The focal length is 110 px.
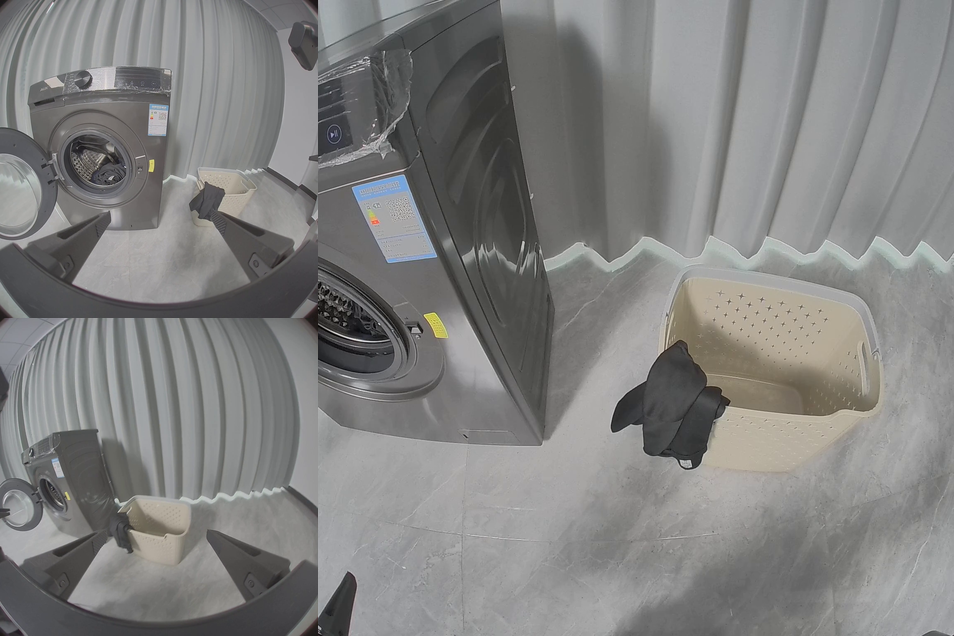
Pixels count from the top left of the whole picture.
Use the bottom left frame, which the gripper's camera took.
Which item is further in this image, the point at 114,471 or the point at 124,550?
the point at 114,471

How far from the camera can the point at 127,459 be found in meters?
0.952

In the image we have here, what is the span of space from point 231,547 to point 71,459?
28.23 inches

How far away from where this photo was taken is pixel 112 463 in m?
1.006

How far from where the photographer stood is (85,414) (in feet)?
2.674

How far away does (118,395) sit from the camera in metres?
0.729

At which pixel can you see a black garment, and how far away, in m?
[120, 529], 0.463 m

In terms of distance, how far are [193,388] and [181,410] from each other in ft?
0.693

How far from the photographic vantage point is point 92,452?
0.685 meters

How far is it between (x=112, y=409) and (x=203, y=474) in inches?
42.83

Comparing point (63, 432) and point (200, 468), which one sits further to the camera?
point (200, 468)

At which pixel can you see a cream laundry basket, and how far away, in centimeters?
[170,547], 45.2 centimeters

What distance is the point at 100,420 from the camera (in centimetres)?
82.5

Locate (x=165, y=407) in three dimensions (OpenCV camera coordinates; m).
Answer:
(0.055, -0.564, 0.774)

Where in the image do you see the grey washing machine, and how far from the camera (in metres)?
[79,484], 0.551 metres

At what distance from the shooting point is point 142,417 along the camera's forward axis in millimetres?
837

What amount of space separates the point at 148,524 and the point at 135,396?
3.532 ft

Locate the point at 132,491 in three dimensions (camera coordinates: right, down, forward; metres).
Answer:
(-0.287, 0.161, 1.126)

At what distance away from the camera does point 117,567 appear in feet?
1.779

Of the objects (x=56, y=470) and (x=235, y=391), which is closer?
(x=56, y=470)
